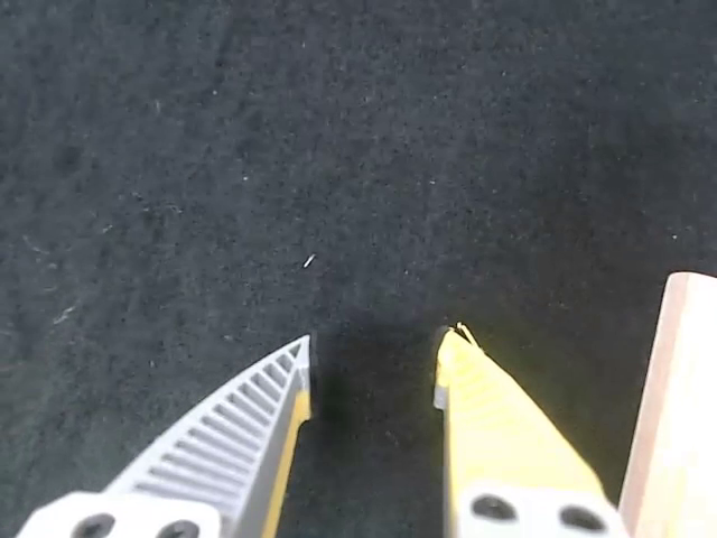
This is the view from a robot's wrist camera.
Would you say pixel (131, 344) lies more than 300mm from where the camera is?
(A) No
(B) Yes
A
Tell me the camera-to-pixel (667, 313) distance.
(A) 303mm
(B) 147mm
B
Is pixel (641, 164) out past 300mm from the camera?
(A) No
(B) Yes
A
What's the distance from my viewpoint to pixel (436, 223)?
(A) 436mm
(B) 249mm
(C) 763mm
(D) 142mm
D
